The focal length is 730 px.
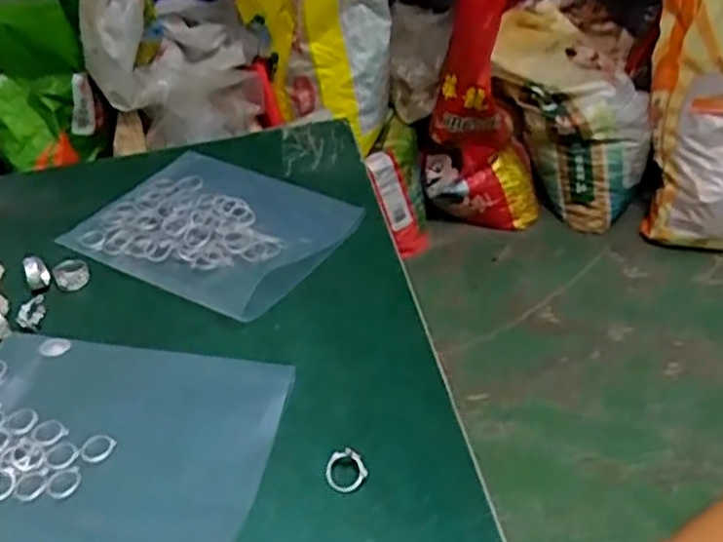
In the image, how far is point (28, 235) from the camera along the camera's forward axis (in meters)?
0.60

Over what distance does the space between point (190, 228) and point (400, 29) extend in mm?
1316

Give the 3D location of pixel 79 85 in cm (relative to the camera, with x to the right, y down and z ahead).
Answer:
(-57.5, -37.8, 148.9)

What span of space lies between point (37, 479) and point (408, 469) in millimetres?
208

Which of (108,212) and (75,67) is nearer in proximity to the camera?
(108,212)

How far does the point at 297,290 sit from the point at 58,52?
1.16m

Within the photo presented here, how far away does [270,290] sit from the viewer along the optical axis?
0.49 meters

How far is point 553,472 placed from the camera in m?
1.18

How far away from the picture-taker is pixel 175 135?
1413mm

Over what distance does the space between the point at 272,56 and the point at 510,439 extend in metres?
0.93

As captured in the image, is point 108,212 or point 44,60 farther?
point 44,60

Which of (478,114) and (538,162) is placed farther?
(538,162)

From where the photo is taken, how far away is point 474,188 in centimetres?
176.8

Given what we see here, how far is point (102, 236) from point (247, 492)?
0.921ft

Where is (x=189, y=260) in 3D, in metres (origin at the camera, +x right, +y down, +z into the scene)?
(-0.129, -0.008, 0.550)

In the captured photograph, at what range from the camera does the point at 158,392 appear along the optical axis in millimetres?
446

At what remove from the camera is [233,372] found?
45.3 centimetres

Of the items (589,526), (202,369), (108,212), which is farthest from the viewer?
(589,526)

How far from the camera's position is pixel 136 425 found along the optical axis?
0.43 m

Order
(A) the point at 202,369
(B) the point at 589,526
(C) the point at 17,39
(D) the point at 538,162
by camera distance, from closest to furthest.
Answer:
1. (A) the point at 202,369
2. (B) the point at 589,526
3. (C) the point at 17,39
4. (D) the point at 538,162

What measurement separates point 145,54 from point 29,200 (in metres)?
0.99

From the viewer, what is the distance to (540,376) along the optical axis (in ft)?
4.57

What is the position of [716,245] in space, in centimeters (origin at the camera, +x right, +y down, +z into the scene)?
(78.0, -5.7, 160.6)
